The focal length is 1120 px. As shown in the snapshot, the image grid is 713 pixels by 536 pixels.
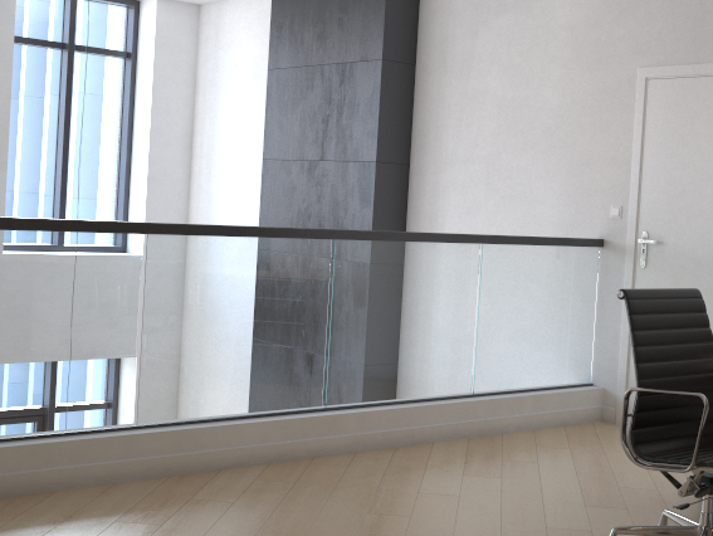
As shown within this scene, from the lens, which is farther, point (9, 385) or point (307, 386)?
point (307, 386)

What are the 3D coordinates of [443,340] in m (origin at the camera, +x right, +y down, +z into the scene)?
(0.47, 0.39, 6.01)

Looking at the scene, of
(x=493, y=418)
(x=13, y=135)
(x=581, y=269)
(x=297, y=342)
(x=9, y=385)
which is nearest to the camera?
(x=9, y=385)

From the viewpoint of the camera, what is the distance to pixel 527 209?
285 inches

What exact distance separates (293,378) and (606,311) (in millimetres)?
2229

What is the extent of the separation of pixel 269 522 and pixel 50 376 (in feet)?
3.69

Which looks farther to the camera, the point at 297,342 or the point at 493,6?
the point at 493,6

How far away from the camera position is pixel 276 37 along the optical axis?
9027mm

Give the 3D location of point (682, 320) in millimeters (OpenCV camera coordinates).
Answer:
(1209, 194, 4086)

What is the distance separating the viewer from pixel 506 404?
6.21 metres

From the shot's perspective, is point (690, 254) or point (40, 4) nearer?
point (690, 254)

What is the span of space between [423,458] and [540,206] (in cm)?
227

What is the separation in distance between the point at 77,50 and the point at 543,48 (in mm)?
5036

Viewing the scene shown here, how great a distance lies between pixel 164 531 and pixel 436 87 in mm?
4580

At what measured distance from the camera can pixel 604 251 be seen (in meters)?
6.72

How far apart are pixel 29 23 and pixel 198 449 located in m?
6.35

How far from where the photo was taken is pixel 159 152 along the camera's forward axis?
34.6ft

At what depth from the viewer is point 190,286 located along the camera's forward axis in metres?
5.05

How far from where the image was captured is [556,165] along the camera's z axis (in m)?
7.03

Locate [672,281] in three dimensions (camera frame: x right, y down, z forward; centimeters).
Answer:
(181, 8, 631)

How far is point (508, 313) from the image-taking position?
20.7ft

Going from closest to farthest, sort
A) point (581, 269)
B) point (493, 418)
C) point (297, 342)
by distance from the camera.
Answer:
1. point (297, 342)
2. point (493, 418)
3. point (581, 269)

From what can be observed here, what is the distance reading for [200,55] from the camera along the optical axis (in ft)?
34.9
